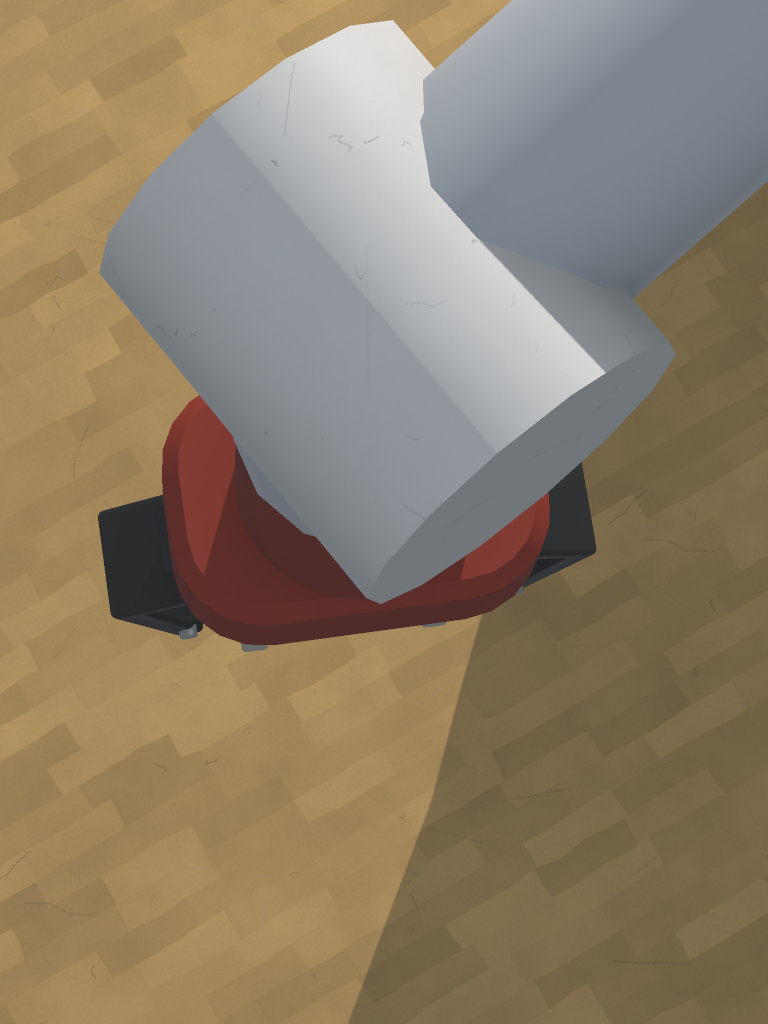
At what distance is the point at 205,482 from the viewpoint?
0.716 meters

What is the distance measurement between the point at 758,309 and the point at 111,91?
271 mm

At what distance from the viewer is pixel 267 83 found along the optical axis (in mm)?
569

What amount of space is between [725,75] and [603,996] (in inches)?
25.96

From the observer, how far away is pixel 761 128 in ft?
1.868

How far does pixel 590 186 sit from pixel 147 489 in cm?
66.0

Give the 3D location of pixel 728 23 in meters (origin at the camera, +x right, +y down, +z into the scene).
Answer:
(0.062, -0.087, 0.559)

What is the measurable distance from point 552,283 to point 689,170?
32 millimetres

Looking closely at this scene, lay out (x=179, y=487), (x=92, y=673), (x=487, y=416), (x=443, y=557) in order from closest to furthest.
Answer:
(x=487, y=416), (x=443, y=557), (x=179, y=487), (x=92, y=673)

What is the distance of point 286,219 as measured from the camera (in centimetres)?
56.4

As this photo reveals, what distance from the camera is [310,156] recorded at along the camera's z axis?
0.566 m

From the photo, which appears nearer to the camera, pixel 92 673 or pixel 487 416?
pixel 487 416

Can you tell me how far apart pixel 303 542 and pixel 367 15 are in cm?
62.1

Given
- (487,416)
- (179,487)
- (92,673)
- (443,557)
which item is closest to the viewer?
(487,416)

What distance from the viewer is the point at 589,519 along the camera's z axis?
76.7 centimetres

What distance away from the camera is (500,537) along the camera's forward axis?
2.351 ft

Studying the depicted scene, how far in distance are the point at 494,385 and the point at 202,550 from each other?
17.0 centimetres

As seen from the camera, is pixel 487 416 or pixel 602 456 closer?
pixel 487 416

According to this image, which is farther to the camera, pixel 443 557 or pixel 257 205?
pixel 443 557

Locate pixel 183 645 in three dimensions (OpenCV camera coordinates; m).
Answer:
(-0.077, 0.051, 1.197)

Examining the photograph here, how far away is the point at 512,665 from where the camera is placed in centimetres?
119.6

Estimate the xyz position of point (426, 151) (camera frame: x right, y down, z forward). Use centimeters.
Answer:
(0.8, -6.6, 57.2)

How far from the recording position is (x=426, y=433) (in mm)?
558
